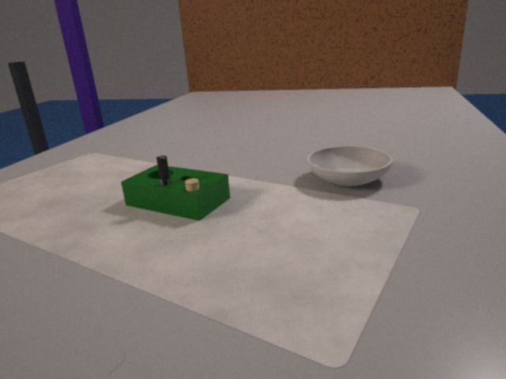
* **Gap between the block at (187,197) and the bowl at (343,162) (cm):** 10.6
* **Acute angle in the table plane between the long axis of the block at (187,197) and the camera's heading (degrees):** 60
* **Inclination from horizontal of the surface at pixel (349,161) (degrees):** 39
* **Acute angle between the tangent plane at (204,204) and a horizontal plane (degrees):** 90
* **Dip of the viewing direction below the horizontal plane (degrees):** 23
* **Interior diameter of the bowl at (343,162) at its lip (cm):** 10.2
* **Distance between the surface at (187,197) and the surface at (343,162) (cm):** 23.8
